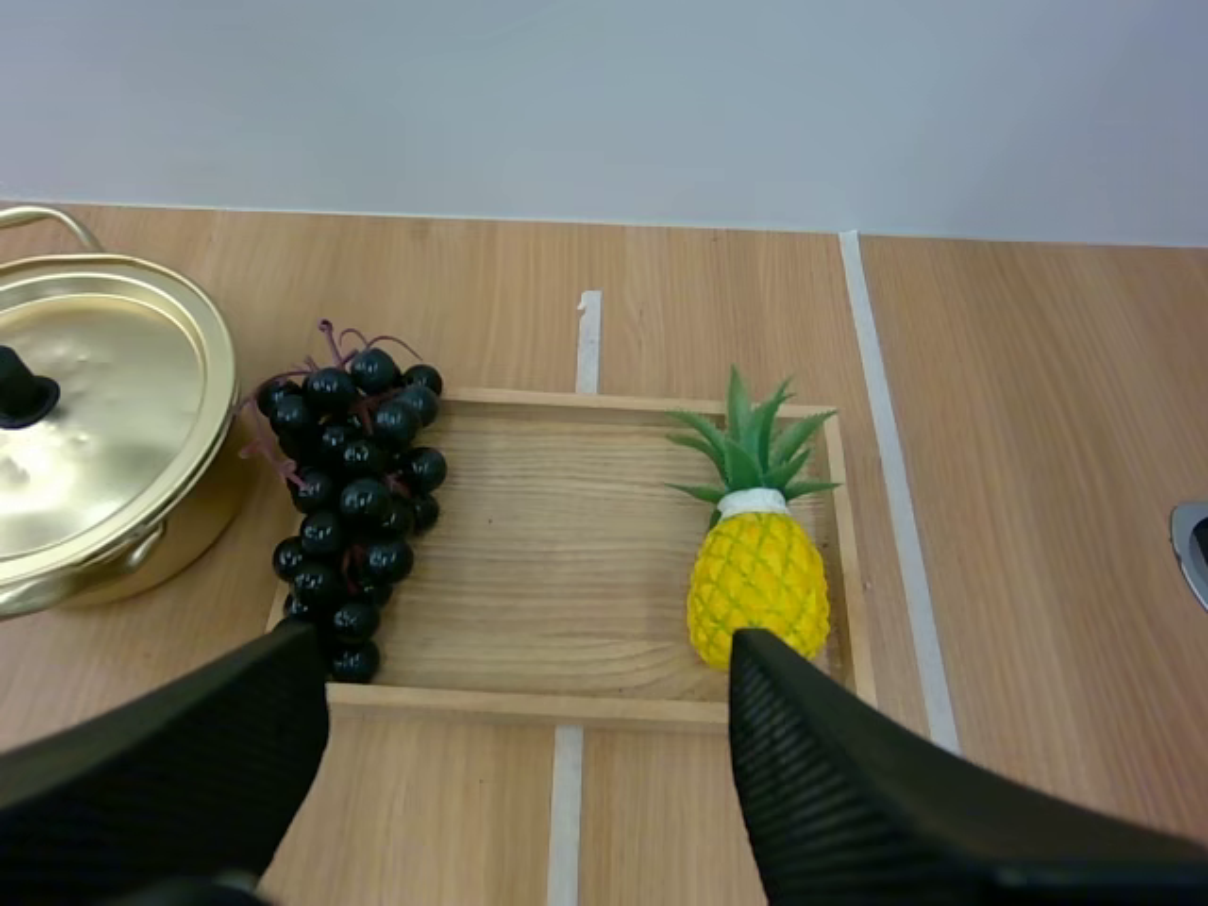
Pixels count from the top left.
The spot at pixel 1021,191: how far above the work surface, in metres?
0.039 meters
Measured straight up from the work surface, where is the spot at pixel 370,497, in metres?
0.063 meters
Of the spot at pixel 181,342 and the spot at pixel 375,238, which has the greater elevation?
the spot at pixel 181,342
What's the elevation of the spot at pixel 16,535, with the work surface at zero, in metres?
0.072 meters
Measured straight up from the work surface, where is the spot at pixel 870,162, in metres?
0.054 meters
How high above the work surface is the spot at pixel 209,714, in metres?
0.248 meters
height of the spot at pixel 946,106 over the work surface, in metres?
0.093 meters
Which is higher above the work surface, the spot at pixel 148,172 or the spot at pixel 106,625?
the spot at pixel 148,172
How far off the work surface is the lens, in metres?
0.338 meters
